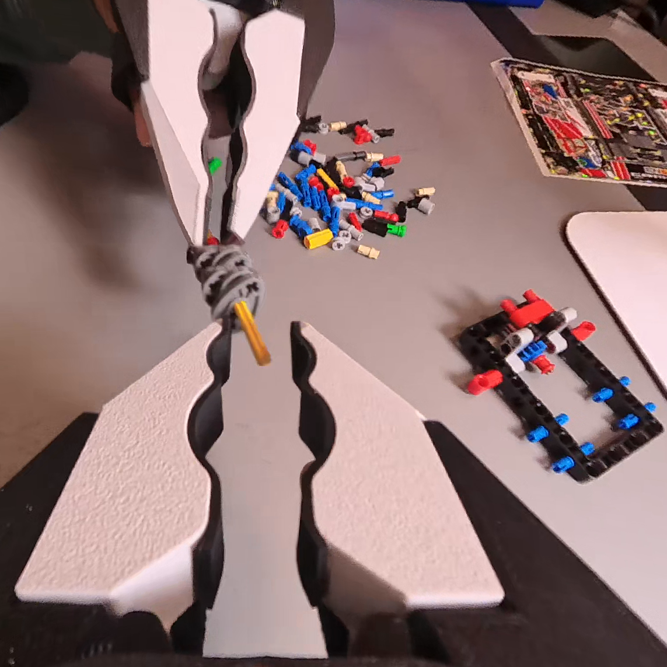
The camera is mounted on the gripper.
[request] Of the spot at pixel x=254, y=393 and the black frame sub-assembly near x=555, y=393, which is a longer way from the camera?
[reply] the black frame sub-assembly near x=555, y=393
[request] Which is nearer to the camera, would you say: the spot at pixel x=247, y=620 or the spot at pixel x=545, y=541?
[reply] the spot at pixel x=545, y=541
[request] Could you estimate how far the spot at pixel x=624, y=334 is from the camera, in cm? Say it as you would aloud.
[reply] twenty-nine centimetres
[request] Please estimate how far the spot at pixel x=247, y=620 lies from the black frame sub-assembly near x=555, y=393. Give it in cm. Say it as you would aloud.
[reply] nineteen centimetres
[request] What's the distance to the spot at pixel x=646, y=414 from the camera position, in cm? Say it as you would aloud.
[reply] twenty-five centimetres
